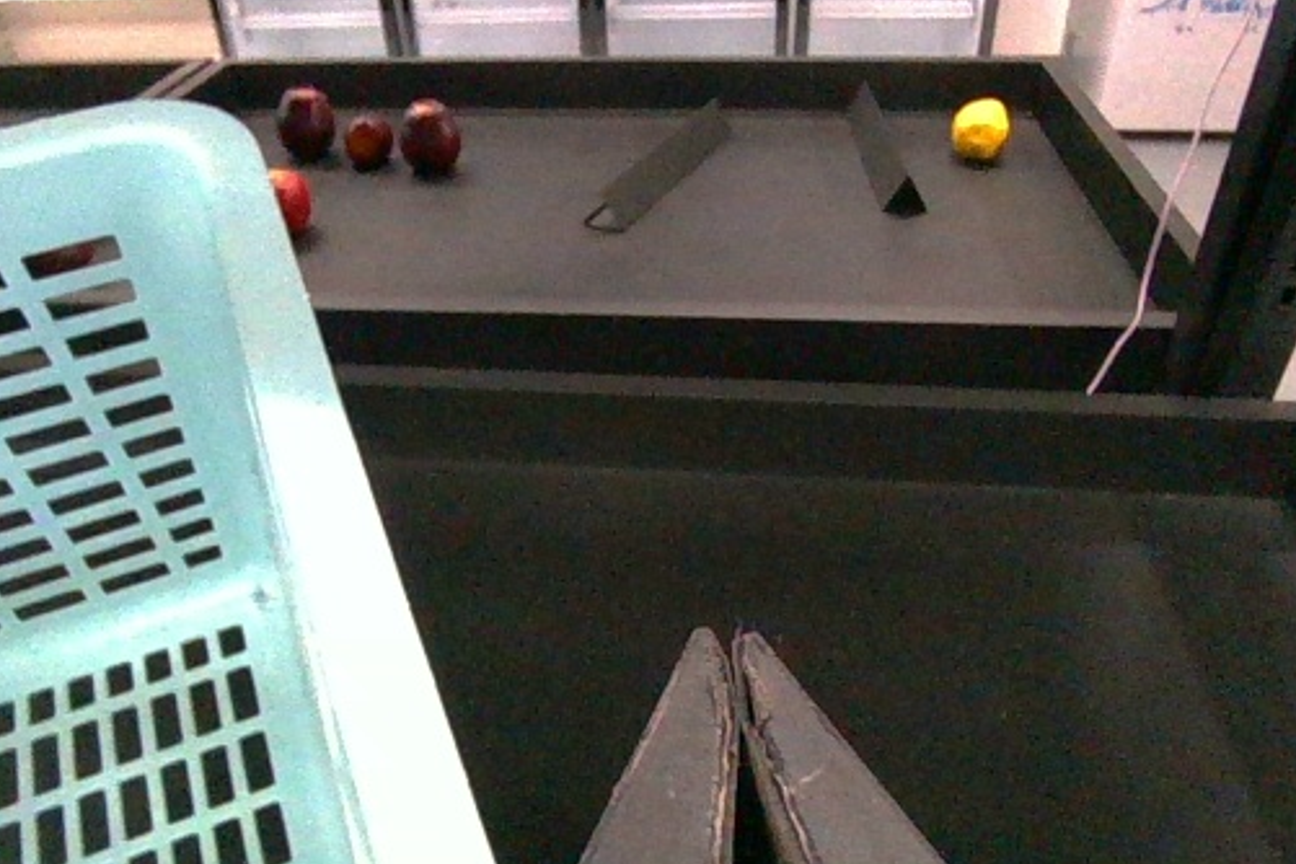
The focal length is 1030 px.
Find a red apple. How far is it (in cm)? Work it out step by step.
Location: (306, 122)
Edges: (306, 86), (306, 161)
Size in the image = 161 − 86 = 75 px
Physical size ≈ 9.5 cm
Distance = focal length × physical size ÷ size in the image = 1030 × 9.5 ÷ 75 = 130.5 cm
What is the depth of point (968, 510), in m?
0.764
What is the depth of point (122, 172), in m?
0.287
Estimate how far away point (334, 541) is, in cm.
18.8
